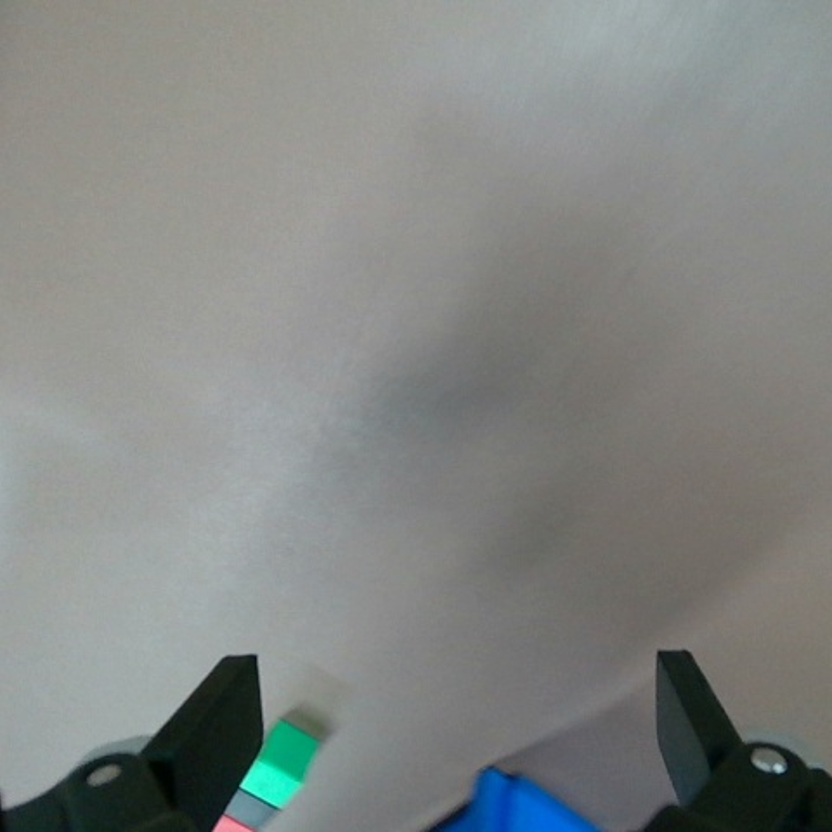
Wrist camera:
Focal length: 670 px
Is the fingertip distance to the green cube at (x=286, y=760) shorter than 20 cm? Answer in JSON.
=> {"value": false}
